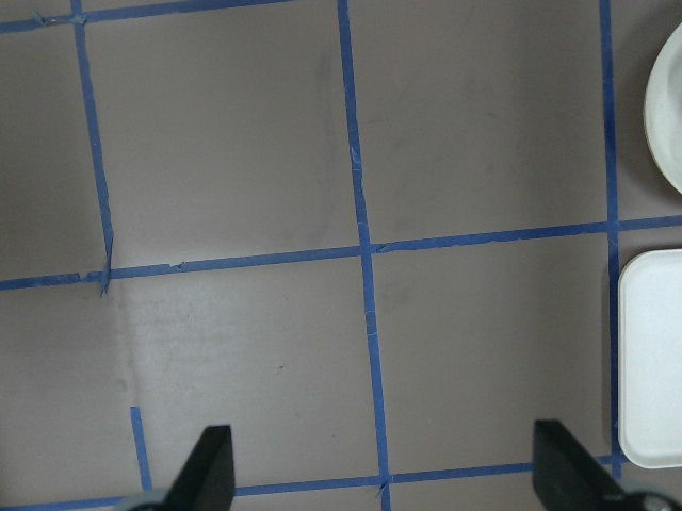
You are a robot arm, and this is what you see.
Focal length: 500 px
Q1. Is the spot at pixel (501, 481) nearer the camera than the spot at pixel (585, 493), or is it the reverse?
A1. spot at pixel (585, 493)

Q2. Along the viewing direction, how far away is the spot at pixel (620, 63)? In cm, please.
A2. 45.7

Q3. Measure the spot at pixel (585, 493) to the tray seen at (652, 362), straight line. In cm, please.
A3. 45.9

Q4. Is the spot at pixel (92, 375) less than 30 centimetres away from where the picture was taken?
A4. nope

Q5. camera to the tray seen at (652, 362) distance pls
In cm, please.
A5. 49.3

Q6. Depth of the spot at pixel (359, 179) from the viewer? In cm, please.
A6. 47.3

